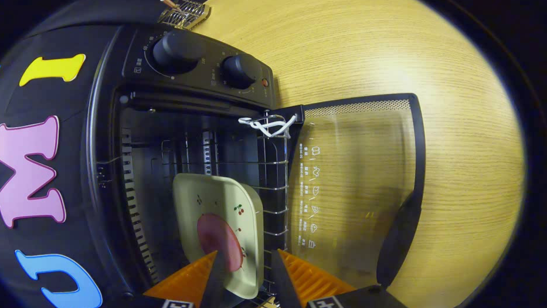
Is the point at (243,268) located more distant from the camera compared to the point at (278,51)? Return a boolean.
false
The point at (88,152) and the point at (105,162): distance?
1.3 centimeters
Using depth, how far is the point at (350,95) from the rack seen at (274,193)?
14.6 centimeters
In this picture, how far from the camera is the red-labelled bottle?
No red-labelled bottle in view, so I can't say.
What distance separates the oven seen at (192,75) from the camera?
12.0 centimeters
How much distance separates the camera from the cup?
I can't see the cup here.
